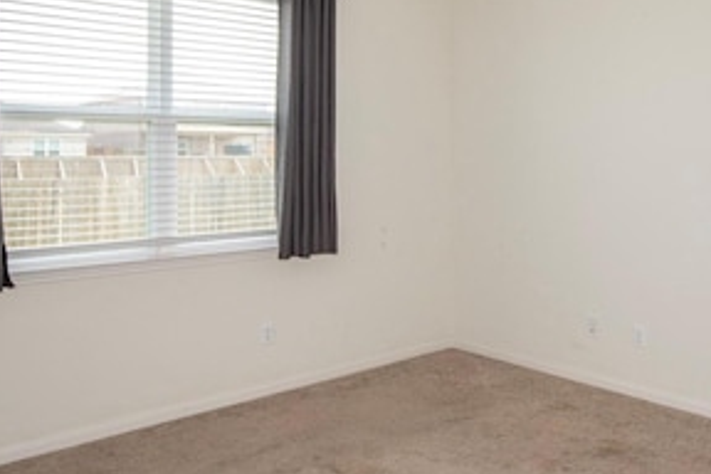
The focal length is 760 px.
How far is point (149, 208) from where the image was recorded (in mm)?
4186

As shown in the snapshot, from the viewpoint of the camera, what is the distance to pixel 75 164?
12.8 feet

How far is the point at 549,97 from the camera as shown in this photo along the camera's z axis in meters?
4.64

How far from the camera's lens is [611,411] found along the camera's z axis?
4.08 metres

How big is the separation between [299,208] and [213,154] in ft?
1.85

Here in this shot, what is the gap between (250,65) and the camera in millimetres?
4402

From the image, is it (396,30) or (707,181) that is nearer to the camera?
(707,181)

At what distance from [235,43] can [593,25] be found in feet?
6.85

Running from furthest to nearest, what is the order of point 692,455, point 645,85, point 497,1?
point 497,1 → point 645,85 → point 692,455

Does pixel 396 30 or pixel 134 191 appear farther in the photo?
pixel 396 30

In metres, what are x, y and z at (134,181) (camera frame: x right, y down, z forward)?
(-1.10, -0.30, 4.13)

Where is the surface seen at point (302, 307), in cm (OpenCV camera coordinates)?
(-29, 40, 474)

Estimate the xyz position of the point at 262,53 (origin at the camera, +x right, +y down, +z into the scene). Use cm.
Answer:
(-51, -107, 443)

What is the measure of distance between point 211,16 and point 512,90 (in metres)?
1.95

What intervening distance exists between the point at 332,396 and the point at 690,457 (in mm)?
1994

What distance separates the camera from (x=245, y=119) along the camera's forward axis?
14.5ft

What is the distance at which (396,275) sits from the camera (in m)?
5.17

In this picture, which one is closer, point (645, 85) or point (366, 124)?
point (645, 85)

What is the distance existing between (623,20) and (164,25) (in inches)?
99.8

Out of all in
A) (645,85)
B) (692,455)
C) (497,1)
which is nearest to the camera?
(692,455)

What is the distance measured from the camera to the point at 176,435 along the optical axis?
4.06 meters

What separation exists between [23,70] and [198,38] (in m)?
0.89

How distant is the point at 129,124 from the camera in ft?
13.3
